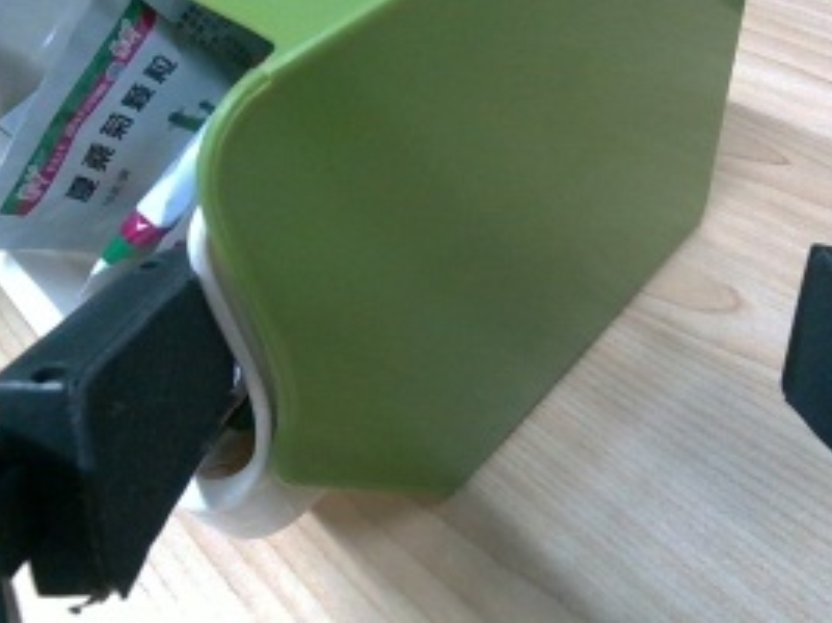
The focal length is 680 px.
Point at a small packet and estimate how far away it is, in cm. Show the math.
Pixel: (119, 107)
Endpoints: (15, 247), (172, 26)
Size in pixels = √((172 - 15)² + (247 - 26)²) = 271 px
Physical size ≈ 7.0 cm
Distance = focal length × physical size / size in pixels = 680 × 7.0 / 271 = 17.6 cm
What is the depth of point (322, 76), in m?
0.078
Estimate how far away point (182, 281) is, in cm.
7.7
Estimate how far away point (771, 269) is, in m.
0.202
